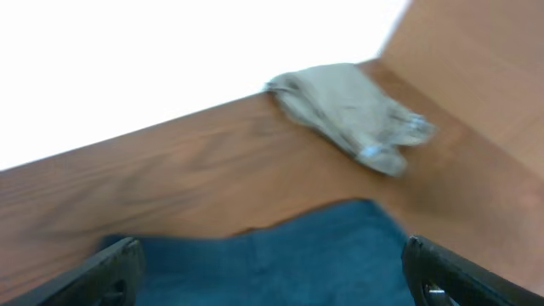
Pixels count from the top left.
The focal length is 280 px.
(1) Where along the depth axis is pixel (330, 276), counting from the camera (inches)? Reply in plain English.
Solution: Pixel (330, 276) has a depth from the camera of 14 in.
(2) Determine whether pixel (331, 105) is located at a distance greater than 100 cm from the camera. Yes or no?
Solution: no
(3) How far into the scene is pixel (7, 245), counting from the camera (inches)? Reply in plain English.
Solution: Along the camera's viewing axis, pixel (7, 245) is 11 in out.
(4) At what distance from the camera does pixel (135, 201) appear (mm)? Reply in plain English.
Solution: Relative to the camera, pixel (135, 201) sits at a depth of 352 mm.
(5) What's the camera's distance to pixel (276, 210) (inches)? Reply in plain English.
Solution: The distance from the camera to pixel (276, 210) is 16 in.
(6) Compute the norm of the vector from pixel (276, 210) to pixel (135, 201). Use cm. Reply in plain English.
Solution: The direct distance between pixel (276, 210) and pixel (135, 201) works out to 19 cm.
